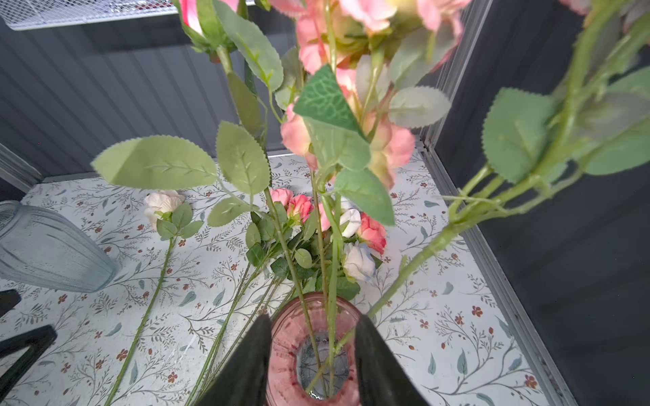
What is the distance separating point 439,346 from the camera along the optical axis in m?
0.360

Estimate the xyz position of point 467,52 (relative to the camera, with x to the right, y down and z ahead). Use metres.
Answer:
(0.336, -0.296, 0.493)

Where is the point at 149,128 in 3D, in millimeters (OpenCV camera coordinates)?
(-442, -176, 615)

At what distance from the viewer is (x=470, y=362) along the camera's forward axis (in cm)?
34.5

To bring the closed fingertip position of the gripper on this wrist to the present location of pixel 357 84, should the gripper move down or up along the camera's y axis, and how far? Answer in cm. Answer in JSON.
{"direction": "up", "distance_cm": 10.2}

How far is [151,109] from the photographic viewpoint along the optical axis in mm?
577

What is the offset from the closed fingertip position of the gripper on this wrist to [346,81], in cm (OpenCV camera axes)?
(1.7, -10.4, 1.8)

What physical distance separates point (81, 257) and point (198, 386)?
0.292 meters

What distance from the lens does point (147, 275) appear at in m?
0.471

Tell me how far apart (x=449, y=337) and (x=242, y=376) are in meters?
0.420

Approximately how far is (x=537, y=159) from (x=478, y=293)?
40.1 cm

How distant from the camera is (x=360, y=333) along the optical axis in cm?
8.5

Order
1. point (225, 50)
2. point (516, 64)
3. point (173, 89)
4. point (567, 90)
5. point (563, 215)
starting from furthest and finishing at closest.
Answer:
point (173, 89), point (516, 64), point (563, 215), point (225, 50), point (567, 90)

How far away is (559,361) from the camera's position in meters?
0.362

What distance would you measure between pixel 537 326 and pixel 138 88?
36.66 inches

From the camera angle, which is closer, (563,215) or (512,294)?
(563,215)

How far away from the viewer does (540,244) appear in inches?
14.77

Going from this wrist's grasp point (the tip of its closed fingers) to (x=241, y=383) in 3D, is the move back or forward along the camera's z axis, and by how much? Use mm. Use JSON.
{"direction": "back", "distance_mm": 33}

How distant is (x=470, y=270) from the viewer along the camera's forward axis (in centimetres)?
42.4

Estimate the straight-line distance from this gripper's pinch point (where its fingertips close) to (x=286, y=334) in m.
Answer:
0.138

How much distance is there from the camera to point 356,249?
40.0cm

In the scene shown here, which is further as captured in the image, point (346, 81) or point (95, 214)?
point (95, 214)

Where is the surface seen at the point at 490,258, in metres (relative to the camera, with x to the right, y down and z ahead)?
(0.372, 0.120, 0.478)

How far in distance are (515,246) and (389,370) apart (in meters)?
0.507

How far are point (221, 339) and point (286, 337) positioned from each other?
9.72 inches

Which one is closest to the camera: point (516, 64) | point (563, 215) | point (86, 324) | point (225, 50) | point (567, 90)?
point (567, 90)

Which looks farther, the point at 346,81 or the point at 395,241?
the point at 395,241
